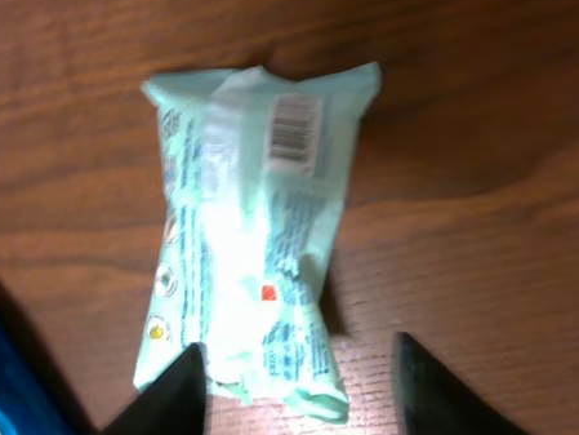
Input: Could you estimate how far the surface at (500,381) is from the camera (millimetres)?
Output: around 166 mm
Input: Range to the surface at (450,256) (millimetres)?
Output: around 161 mm
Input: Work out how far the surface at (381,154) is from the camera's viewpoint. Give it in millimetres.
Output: around 159 mm
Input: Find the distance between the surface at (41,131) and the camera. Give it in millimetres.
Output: around 172 mm
